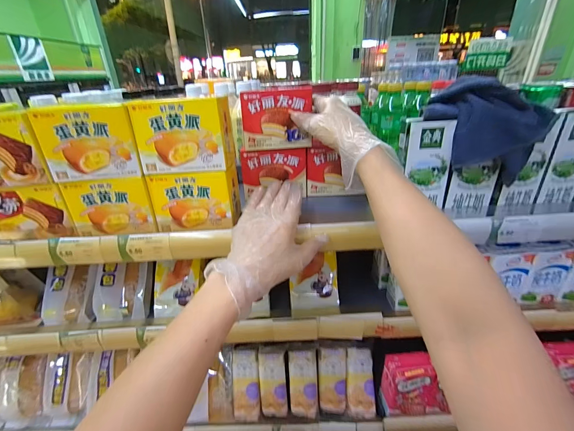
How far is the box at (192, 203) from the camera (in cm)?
38.8
